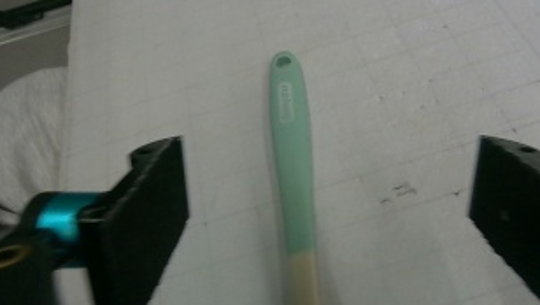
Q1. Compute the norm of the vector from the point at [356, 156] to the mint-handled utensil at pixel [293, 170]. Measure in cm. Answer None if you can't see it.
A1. 2.9 centimetres.

